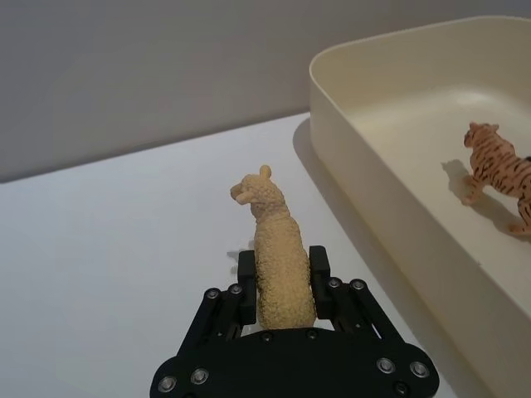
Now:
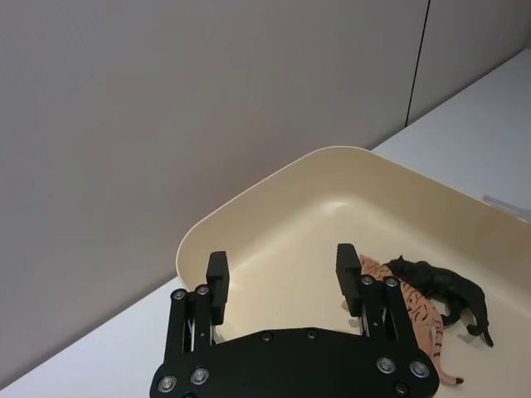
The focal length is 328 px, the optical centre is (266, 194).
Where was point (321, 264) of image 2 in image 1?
[444, 143]
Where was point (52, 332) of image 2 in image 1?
[169, 117]
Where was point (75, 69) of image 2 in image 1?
out of view
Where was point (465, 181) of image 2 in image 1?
out of view
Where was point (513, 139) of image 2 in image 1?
out of view
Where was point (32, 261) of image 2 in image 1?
[179, 21]
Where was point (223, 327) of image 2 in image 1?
[329, 162]
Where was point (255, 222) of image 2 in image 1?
[385, 78]
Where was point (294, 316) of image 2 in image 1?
[406, 175]
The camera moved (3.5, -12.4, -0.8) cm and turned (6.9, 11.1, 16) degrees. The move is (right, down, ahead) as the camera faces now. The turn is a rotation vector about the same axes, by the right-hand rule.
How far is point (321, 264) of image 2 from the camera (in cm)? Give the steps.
Same point in image 1: (444, 143)
Lens distortion: small
With the camera's turn undone = (444, 143) rotated by (-6.9, -11.1, -16) degrees = (354, 151)
Parallax in y = 151 - 264 = -113 px
Pixels from centre = 151 - 194 = -43 px
Depth = (focal length × move down - pixels from centre × move ahead) / parallax = (328 × (-12.4) - (-43) × (-0.8)) / (-113) = (-4067.2 - 34.4) / (-113) = -4101.6 / (-113) = 36.3 cm
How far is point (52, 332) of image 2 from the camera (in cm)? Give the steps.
Same point in image 1: (169, 117)
Lens distortion: small
With the camera's turn undone = (169, 117) rotated by (-6.9, -11.1, -16) degrees = (84, 193)
Parallax in y = 193 - 332 = -139 px
Pixels from centre = 193 - 194 = -1 px
Depth = (focal length × move down - pixels from centre × move ahead) / parallax = (328 × (-12.4) - (-1) × (-0.8)) / (-139) = (-4067.2 - 0.8) / (-139) = -4068 / (-139) = 29.3 cm
